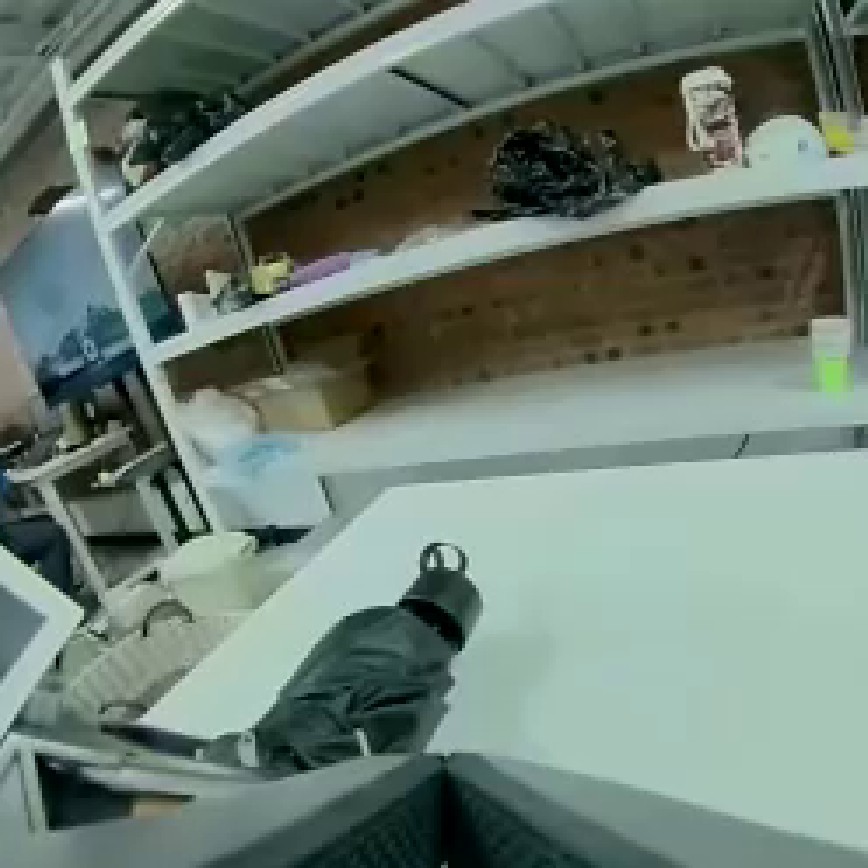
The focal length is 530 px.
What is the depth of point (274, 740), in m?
0.169
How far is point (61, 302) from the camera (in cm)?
171.7
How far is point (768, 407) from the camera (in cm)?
90.1
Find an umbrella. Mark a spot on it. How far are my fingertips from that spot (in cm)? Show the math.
Where the fingertips would meet: pixel (425, 751), depth ≈ 10.7 cm
Umbrella: pixel (358, 670), depth ≈ 19.5 cm
Forward = object depth − fingertip depth = 19.5 − 10.7 = 8.8 cm
Right of the fingertips ≈ -3.1 cm
Down from the fingertips ≈ 1.1 cm
Straight-line distance = √(forward² + right² + down²) = √(8.8² + (-3.1)² + 1.1²) = 9.4 cm
